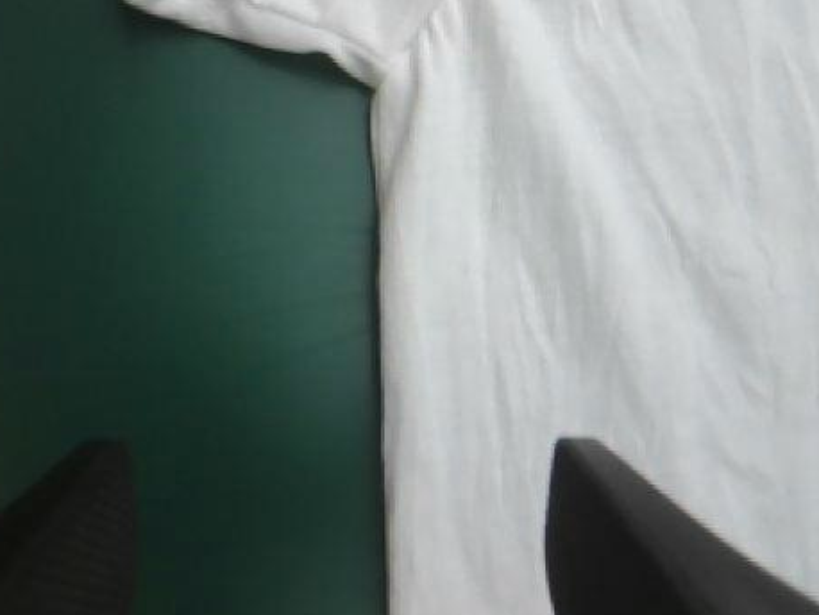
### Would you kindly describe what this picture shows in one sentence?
A white, slightly wrinkled shirt lies on a dark green surface, with two dark gripper fingers visible at the bottom of the view.

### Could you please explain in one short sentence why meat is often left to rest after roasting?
Resting lets the juices settle back through the meat, so less is lost when it is cut.

### In the image from the wrist camera, what shift lines the gripper up on the T-shirt at [635, 240] (inches)?
right 2.6, then up 0.3

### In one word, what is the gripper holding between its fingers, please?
Nothing

### What's the approach distance from the fingertips to the T-shirt at [635, 240] (inches)?
3.3

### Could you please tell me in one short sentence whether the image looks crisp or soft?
The image looks rather soft and slightly blurry.

